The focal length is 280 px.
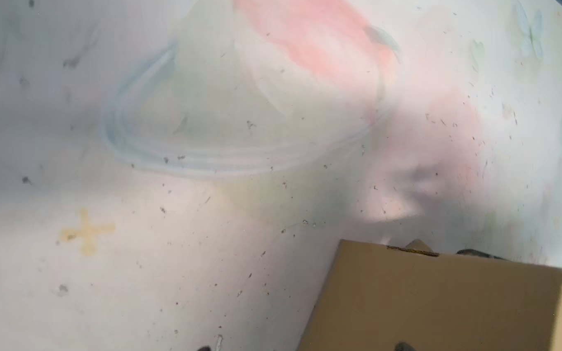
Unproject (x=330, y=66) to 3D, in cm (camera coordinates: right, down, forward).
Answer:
(4.5, -8.9, 25.0)

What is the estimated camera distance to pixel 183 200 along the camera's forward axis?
0.611ft

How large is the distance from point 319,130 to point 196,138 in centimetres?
10.1

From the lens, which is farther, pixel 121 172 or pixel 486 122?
pixel 486 122

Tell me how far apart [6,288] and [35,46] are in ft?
0.380

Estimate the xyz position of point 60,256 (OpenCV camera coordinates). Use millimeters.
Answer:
(-117, 41, 156)

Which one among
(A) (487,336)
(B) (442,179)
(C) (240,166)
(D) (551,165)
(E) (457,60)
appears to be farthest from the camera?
(D) (551,165)

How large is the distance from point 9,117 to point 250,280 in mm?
158

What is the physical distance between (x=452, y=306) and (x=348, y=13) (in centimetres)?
24.3

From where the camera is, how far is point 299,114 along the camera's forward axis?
9.12 inches

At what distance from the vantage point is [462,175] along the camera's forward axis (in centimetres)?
33.8

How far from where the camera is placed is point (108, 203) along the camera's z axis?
16.8 cm

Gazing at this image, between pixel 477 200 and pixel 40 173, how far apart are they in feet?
1.443

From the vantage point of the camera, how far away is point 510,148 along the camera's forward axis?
0.404m

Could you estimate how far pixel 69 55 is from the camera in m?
0.166

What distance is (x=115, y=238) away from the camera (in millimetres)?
168

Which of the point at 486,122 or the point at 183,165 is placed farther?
the point at 486,122

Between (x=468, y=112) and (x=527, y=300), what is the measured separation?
0.308 meters

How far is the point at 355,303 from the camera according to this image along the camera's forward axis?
0.618 ft

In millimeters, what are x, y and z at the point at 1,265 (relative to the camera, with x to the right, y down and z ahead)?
(-137, 42, 146)

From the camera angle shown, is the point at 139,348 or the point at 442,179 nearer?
the point at 139,348

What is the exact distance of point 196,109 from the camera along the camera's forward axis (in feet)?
0.637

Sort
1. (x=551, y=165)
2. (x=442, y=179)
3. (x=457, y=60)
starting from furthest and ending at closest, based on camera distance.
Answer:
(x=551, y=165)
(x=457, y=60)
(x=442, y=179)
